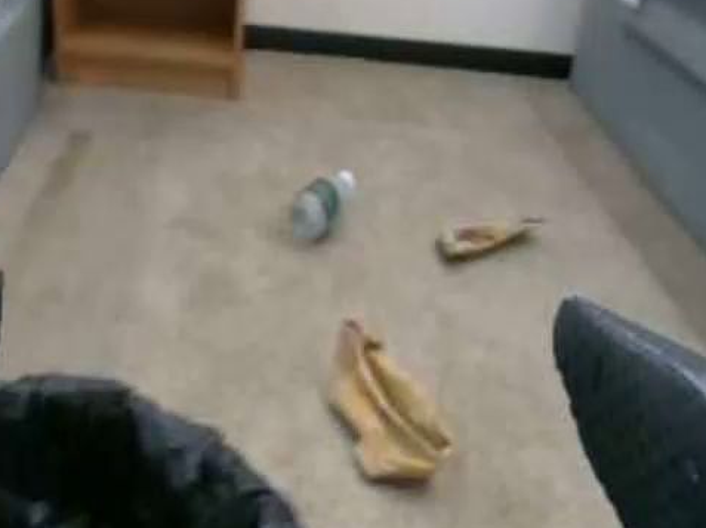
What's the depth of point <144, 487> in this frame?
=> 369 millimetres
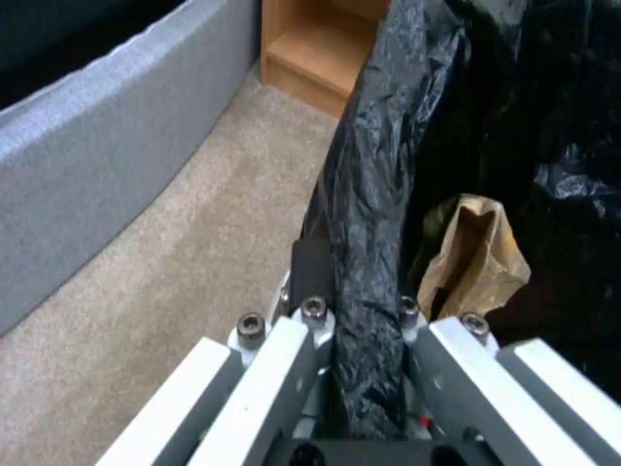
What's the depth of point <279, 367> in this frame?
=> 75 millimetres
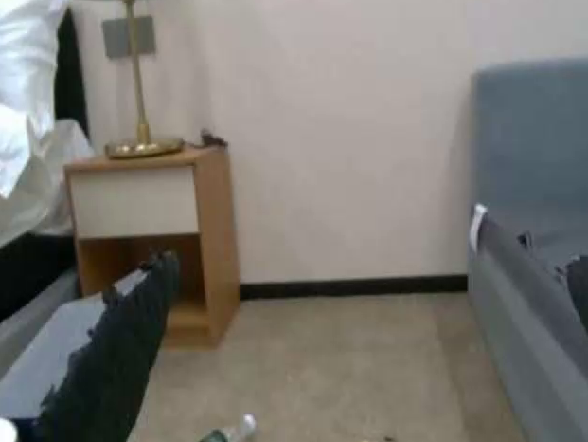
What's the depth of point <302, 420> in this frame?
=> 1069 millimetres
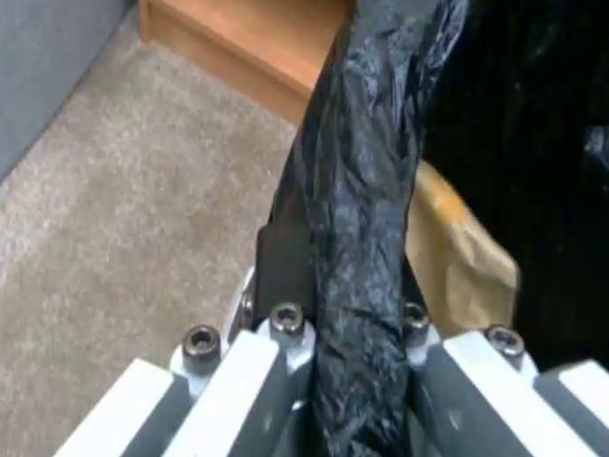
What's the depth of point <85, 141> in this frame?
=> 542 millimetres
